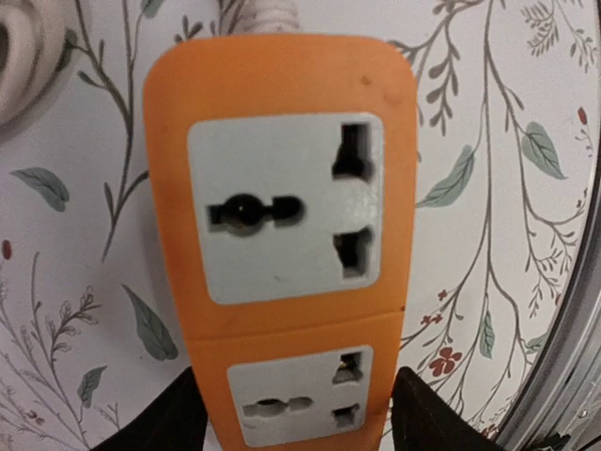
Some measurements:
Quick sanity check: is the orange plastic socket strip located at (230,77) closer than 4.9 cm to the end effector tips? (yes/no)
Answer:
No.
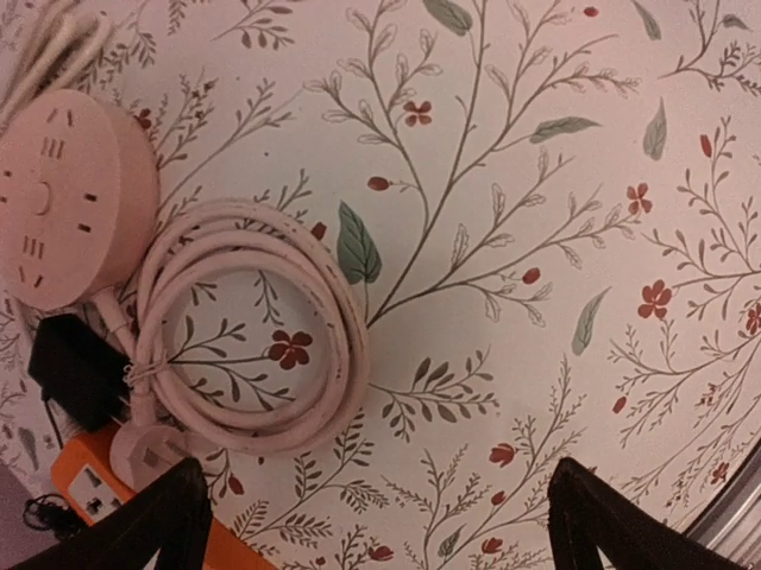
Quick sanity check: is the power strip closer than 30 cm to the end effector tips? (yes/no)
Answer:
Yes.
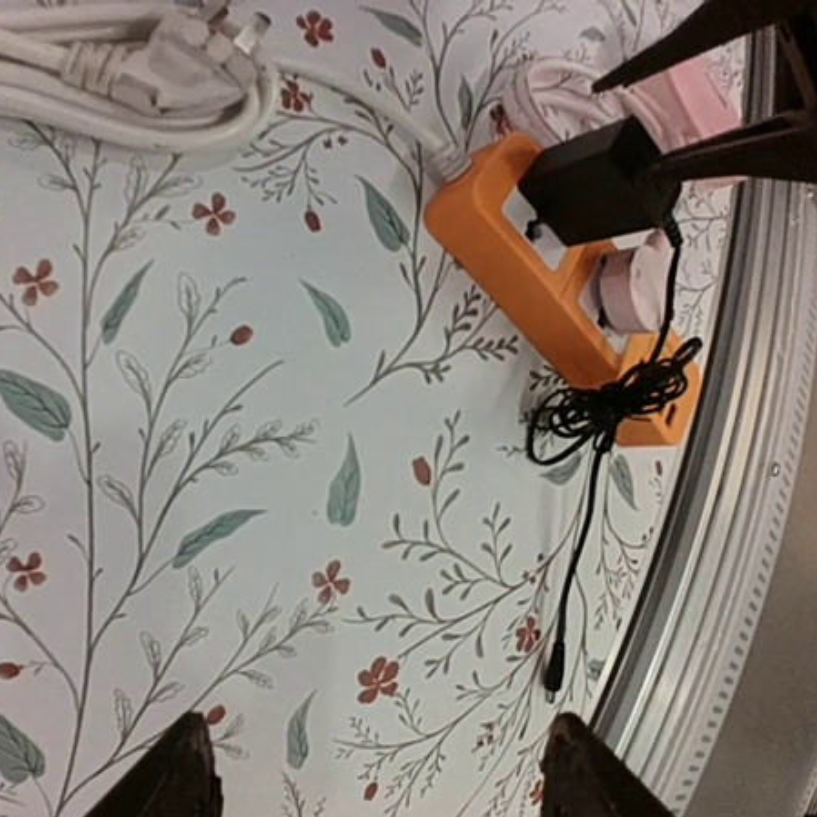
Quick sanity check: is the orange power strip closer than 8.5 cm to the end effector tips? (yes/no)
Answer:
No.
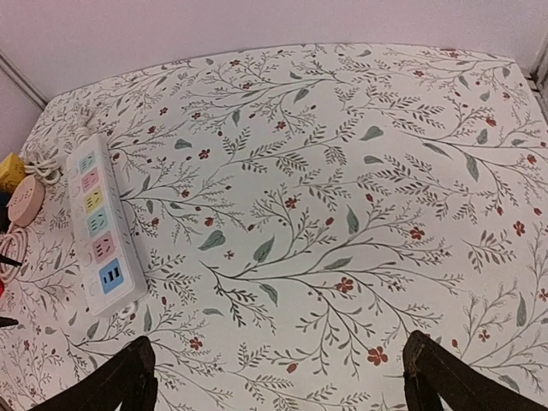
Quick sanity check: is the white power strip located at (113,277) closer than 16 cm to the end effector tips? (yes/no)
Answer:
No.
